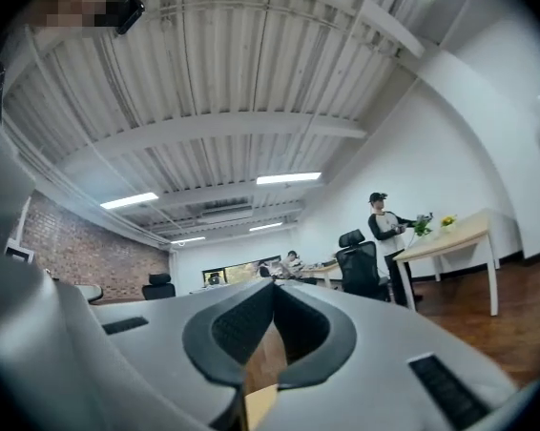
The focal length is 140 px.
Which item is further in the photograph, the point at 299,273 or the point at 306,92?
the point at 299,273

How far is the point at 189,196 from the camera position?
2.841m

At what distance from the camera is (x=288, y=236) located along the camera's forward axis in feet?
17.959

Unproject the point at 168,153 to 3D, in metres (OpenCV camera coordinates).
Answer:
(-1.597, -0.954, 1.864)

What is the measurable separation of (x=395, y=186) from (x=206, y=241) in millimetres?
5365

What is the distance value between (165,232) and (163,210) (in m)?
1.069

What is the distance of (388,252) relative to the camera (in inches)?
55.39

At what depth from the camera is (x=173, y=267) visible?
4488 mm

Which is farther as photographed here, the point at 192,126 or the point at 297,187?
the point at 297,187

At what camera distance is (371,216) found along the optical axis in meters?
1.601

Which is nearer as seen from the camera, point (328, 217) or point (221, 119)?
point (221, 119)

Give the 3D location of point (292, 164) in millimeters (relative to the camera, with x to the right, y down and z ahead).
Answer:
(473, -1083, 2900)

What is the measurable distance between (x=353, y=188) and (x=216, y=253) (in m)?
4.686

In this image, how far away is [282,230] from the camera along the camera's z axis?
5.504 meters

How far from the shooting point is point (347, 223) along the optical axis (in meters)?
3.061

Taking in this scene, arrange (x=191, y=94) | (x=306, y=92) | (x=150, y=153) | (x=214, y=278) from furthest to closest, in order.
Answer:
1. (x=214, y=278)
2. (x=150, y=153)
3. (x=306, y=92)
4. (x=191, y=94)

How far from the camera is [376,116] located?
1.694m

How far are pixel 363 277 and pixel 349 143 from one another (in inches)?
95.43

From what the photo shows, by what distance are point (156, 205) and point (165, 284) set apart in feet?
6.030

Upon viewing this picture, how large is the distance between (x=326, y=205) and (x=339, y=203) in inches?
19.67

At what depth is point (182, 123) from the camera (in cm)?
140.0

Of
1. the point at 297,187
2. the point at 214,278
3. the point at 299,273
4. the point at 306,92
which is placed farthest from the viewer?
the point at 214,278

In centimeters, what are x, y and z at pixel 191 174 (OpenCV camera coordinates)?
(-149.7, -77.1, 246.9)
